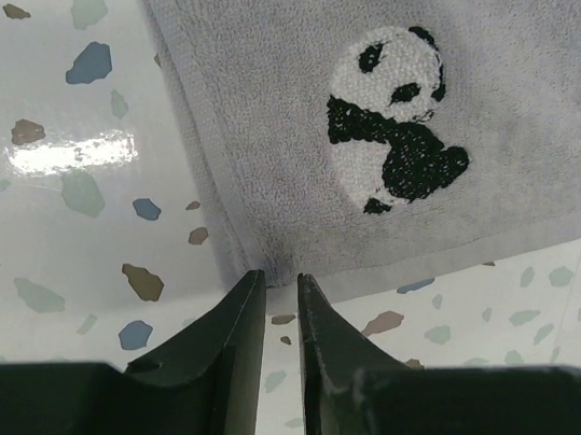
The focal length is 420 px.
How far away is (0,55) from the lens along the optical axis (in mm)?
119

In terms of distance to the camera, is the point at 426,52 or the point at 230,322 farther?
the point at 426,52

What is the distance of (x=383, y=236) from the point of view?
0.538 ft

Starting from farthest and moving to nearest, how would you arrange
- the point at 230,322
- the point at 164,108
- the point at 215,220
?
the point at 215,220
the point at 164,108
the point at 230,322

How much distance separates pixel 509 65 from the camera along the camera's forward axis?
143mm

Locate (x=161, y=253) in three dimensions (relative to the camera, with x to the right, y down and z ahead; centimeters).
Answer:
(-4.7, 1.3, 15.6)

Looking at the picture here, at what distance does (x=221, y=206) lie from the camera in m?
0.152

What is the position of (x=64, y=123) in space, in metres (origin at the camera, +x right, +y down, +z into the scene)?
(-0.070, -0.029, 0.130)

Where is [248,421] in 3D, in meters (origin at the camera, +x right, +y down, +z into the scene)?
(-0.009, 0.046, 0.094)

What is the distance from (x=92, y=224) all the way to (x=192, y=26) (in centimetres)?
7.4

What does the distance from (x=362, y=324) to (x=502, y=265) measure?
71 mm

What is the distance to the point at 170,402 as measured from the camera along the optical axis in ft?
0.146

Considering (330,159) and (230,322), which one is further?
(330,159)

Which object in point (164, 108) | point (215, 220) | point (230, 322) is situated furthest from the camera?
point (215, 220)

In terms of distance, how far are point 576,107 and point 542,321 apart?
0.376 feet

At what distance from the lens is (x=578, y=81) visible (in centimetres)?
15.2

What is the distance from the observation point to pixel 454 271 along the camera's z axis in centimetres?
18.6

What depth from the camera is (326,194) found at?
151 millimetres

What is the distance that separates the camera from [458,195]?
0.161 meters

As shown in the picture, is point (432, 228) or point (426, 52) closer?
point (426, 52)

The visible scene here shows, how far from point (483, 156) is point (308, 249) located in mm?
75

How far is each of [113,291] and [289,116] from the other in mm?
92

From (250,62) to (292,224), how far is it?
0.058 meters
